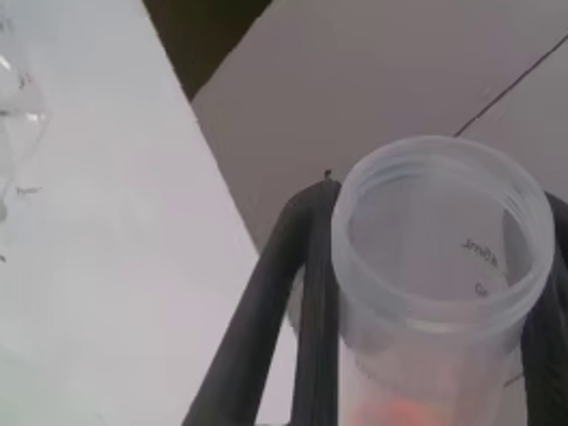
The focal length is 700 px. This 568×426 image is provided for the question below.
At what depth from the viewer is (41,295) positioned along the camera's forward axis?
349mm

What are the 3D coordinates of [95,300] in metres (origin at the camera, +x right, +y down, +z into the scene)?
(-0.094, 0.045, 0.367)

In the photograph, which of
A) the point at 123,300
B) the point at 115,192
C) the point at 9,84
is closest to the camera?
the point at 9,84

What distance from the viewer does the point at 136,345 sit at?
364mm

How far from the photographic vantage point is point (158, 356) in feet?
1.208

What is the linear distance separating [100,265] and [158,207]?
6.7cm

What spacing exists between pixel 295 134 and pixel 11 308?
3.418 feet

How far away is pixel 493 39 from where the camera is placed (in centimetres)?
111.1

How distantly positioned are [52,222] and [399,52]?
930mm

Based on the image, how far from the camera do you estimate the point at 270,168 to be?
138.8 cm

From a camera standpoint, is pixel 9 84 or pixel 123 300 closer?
pixel 9 84

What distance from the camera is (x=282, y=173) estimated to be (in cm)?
137.6

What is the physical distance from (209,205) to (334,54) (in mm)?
863

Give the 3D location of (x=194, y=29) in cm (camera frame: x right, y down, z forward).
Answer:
(-27.0, -57.2, 225.2)

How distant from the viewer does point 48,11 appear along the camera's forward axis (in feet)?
1.619

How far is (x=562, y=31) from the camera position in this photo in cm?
104.5

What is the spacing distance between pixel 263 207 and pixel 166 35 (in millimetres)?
928

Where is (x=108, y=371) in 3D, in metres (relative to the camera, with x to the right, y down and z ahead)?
(-0.083, 0.076, 0.345)

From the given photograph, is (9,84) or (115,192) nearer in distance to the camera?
(9,84)

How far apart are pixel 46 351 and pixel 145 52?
0.891ft

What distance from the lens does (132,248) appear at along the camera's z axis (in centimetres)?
40.5

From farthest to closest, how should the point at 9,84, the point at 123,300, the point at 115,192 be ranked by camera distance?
the point at 115,192 → the point at 123,300 → the point at 9,84
